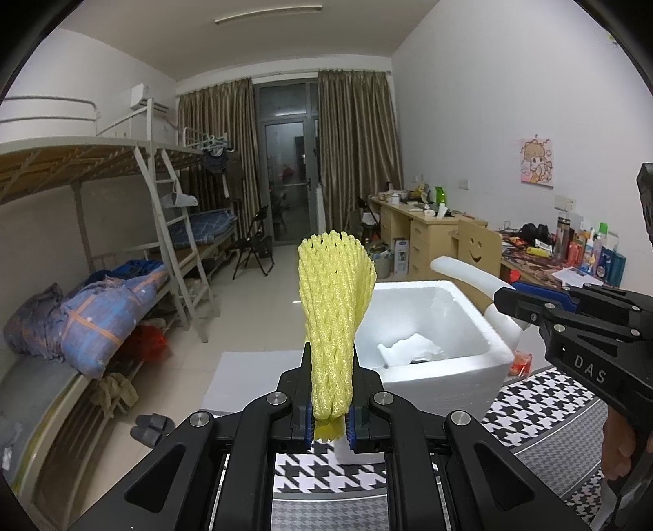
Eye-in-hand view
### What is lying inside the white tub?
A crumpled white piece of tissue or cloth is lying inside the tub.

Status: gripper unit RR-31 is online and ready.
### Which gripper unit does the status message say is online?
The status message says gripper unit RR-31 is online.

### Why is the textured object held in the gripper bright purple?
It isn't purple; it's yellow.

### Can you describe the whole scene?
This looks like a dormitory room, with metal bunk beds on the left and cluttered wooden desks along the right wall. Brown curtains hang on either side of a glass door at the back. In front, a black gripper holds a yellow textured object near a white tub.

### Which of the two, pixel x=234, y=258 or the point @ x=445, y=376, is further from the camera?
pixel x=234, y=258

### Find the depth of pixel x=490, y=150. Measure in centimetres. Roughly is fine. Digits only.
143

